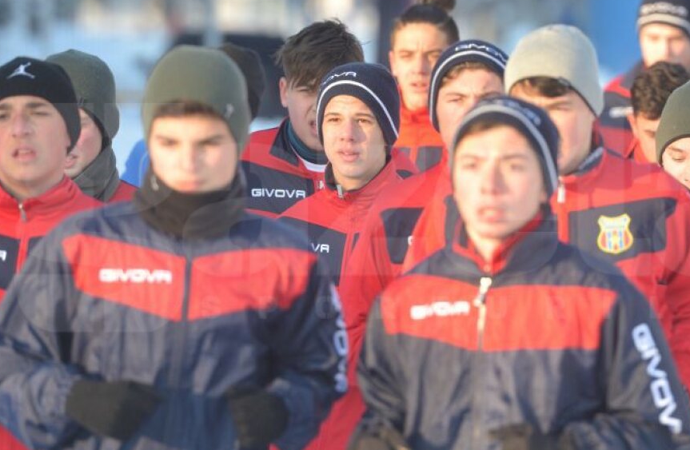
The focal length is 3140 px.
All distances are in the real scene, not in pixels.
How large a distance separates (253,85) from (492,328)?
646cm

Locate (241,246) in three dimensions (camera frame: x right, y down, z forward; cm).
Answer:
(-24, 5, 736)

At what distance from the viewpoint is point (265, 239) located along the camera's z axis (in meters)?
7.43

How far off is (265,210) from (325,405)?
4572mm

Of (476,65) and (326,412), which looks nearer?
(326,412)

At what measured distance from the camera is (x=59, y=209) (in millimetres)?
8742

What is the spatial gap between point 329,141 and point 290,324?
3229 millimetres

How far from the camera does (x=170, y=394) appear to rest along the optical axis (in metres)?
7.15

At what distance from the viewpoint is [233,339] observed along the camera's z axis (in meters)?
7.24

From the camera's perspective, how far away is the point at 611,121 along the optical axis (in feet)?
50.2

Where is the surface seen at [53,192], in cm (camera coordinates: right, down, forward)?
(-81, -9, 872)

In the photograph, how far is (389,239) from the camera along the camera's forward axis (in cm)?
918

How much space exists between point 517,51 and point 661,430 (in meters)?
1.88

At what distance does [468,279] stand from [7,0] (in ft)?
172

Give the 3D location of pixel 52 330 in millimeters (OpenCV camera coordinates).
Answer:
(-675, 244, 7249)

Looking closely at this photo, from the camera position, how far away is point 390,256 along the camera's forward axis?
9.14 metres

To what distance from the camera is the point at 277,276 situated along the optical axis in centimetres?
737

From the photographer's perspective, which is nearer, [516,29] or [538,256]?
[538,256]

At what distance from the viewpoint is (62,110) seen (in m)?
8.91

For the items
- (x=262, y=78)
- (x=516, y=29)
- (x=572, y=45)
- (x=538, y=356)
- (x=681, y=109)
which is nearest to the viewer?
(x=538, y=356)

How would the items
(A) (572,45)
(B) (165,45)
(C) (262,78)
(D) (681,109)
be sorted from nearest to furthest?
(A) (572,45), (D) (681,109), (C) (262,78), (B) (165,45)

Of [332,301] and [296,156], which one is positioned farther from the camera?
[296,156]

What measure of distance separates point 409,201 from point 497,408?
7.86 feet
